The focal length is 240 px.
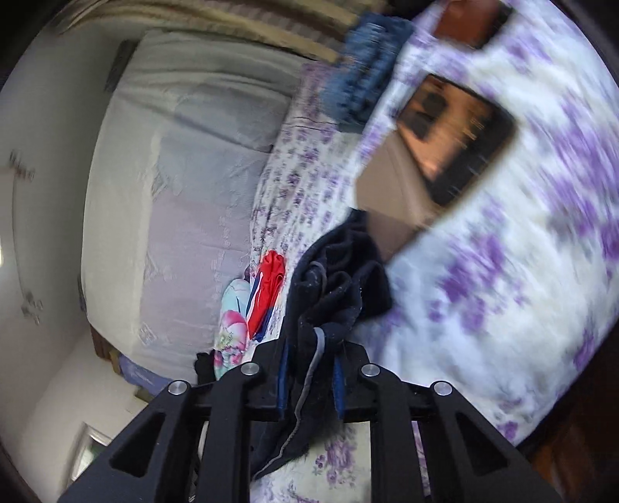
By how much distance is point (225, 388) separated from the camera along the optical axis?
2.57 inches

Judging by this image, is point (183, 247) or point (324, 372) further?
point (183, 247)

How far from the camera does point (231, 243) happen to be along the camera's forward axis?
3.379 ft

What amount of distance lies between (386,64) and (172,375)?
179.0 cm

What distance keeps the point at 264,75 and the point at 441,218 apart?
99.5 cm

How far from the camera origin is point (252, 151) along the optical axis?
0.842 meters

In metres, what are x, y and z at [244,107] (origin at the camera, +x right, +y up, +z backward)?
(-0.259, 0.612, -0.762)

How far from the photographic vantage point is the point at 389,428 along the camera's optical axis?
49 mm

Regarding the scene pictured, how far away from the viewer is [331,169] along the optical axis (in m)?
0.429

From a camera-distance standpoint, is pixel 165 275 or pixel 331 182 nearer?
pixel 331 182

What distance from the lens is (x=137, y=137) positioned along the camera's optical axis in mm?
791

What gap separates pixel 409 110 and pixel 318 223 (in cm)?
23.6

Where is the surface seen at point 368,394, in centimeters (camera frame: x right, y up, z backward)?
(1.8, -4.2, -6.7)

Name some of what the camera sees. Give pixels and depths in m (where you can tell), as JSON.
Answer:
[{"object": "grey mattress", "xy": [174, 194], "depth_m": 0.913}, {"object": "dark phone", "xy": [457, 139]}, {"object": "flowered sheet", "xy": [503, 290], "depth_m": 0.061}, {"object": "navy pants", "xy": [329, 294], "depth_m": 0.108}]

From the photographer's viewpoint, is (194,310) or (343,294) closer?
(343,294)

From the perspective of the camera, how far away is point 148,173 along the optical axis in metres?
0.867

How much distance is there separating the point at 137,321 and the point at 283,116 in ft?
4.387

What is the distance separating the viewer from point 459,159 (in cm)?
9.5
